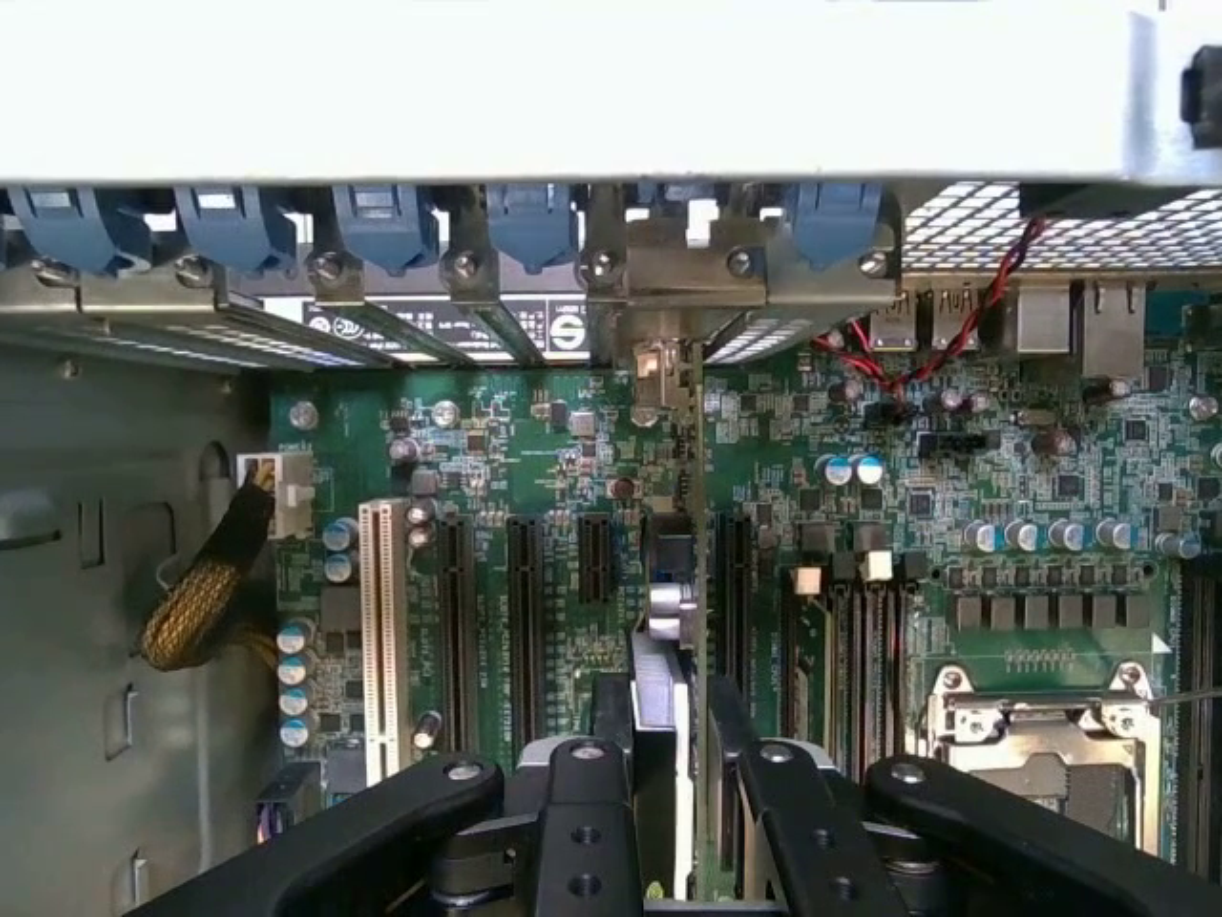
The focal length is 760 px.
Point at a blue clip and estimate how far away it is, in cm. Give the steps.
Pixel: (380, 222)
Opposite edges: (342, 231), (431, 227)
Apparent size = √((431 − 342)² + (231 − 227)²) = 89 px
True size ≈ 1.2 cm
Distance = focal length × true size / apparent size = 760 × 1.2 / 89 = 10.2 cm
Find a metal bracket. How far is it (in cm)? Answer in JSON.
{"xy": [640, 289], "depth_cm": 11.3}
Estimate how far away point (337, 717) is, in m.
0.222
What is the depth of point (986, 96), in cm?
7.2
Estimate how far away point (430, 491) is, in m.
0.218
